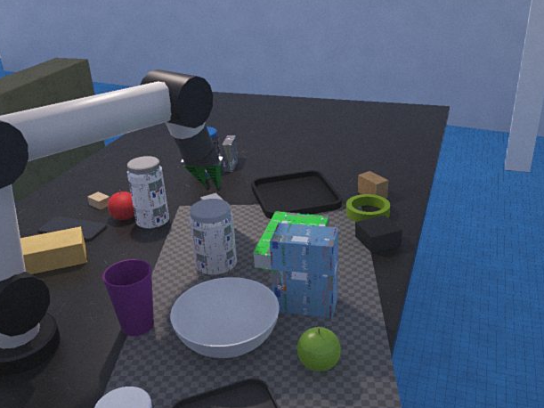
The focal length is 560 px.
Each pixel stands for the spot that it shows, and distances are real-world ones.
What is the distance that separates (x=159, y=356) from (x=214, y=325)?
4.24 inches

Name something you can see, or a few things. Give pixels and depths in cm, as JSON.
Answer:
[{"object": "phone", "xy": [65, 223], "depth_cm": 131.9}, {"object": "cup", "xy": [131, 297], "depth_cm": 91.8}, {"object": "jar", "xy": [213, 236], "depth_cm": 106.9}]

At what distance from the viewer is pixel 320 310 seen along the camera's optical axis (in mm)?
983

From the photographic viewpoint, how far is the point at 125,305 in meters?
0.93

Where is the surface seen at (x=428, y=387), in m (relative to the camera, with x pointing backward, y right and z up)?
(-1.731, 0.482, -0.563)

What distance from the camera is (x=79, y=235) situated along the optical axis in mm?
1183

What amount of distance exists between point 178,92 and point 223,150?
51.8 cm

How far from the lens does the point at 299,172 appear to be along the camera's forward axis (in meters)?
1.49

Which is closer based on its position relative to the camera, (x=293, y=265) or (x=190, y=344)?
(x=190, y=344)

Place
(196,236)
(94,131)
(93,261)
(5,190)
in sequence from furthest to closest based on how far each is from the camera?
(93,261)
(196,236)
(94,131)
(5,190)

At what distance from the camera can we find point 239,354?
879mm

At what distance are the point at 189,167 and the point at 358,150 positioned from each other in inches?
24.34

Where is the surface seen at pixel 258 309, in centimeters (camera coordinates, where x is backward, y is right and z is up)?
(-98.0, -2.3, -18.4)

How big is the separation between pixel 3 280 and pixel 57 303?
0.721 ft

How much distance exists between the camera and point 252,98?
2.14 metres

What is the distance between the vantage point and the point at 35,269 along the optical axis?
1.15 m

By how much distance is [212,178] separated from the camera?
1221mm

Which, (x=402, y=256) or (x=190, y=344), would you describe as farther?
(x=402, y=256)
